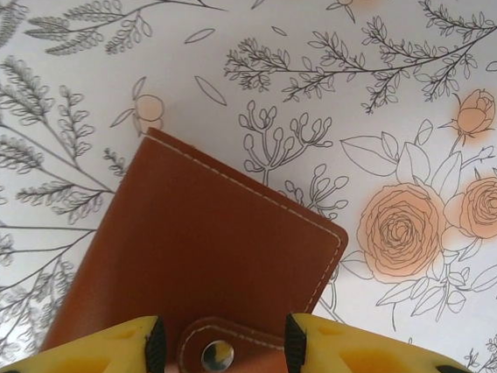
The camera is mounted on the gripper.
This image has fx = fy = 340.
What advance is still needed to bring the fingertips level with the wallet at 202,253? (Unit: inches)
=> Something like 0.6 in.
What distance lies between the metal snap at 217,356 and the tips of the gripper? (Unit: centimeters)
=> Distance is 1.3 cm.
